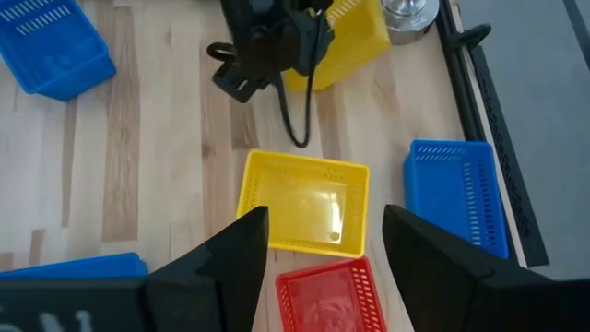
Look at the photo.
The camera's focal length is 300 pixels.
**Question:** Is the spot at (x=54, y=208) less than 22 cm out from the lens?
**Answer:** No.

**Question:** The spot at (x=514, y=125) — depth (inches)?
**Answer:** Its depth is about 54.4 in.

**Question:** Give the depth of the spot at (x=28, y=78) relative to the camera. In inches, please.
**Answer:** Depth: 15.7 in.

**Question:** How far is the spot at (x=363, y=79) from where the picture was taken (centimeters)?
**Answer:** The depth is 48.1 cm.

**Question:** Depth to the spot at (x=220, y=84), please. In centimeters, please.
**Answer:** Depth: 35.8 cm.

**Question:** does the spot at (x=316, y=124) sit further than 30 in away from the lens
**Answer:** No.

